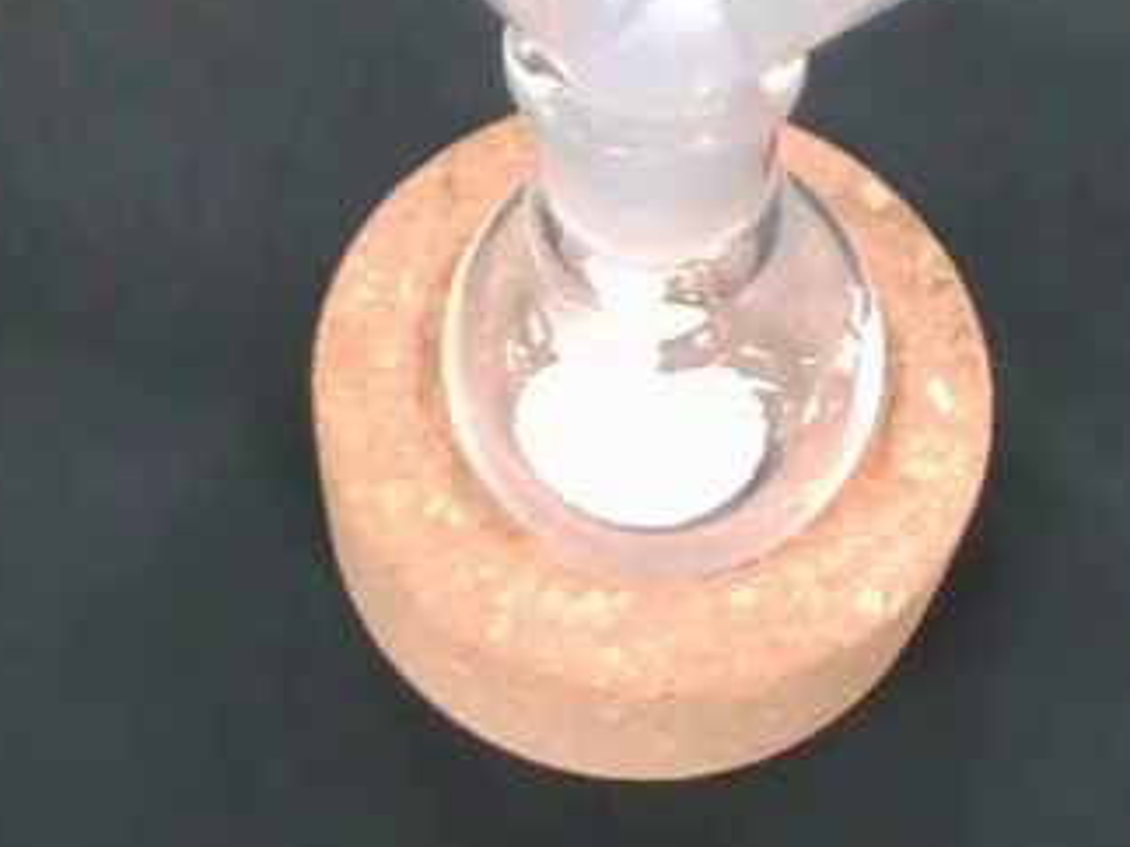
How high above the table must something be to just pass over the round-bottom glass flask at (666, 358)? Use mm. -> 88 mm
